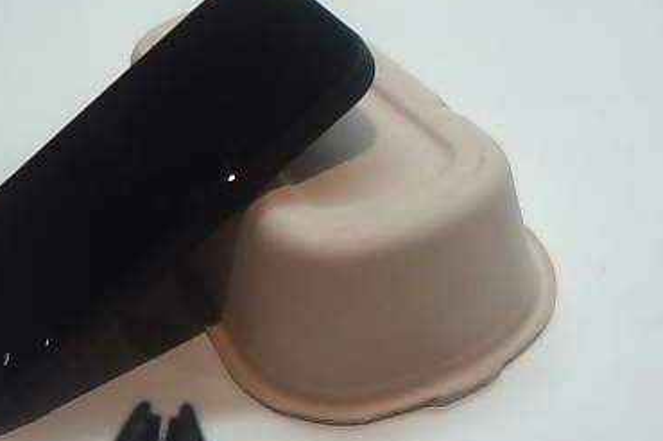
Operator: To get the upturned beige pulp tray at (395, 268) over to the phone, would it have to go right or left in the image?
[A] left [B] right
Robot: [A]
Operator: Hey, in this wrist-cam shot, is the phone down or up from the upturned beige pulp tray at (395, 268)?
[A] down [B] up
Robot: [B]
